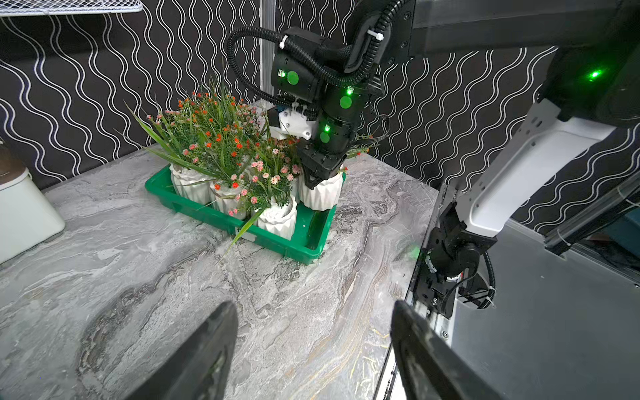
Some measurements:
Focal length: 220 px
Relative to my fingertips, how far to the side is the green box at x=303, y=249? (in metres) left: 0.021
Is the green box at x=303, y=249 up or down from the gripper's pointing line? down
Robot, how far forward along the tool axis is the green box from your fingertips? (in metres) 0.250
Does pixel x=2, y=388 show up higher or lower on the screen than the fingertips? lower
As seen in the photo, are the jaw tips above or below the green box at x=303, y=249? below
